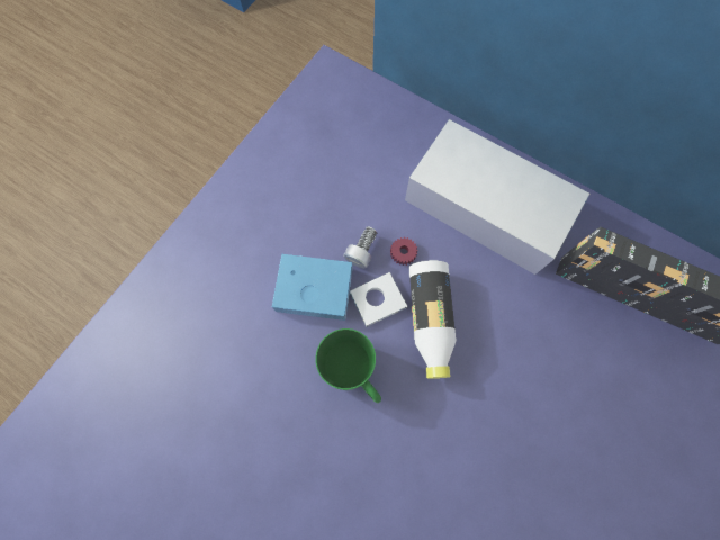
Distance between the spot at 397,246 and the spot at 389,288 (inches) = 2.5
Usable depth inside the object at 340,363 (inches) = 2.5
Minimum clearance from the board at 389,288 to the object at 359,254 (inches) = 0.8
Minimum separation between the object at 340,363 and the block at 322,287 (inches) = 1.0
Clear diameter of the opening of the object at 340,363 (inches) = 2.8
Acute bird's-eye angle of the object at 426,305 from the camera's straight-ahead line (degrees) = 2
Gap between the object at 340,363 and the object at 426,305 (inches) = 2.3
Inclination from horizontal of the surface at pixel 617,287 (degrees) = 90
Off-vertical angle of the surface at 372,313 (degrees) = 89
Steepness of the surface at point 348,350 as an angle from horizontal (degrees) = 0
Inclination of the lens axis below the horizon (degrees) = 73
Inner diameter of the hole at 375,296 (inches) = 1.1
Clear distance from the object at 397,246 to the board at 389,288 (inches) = 0.8
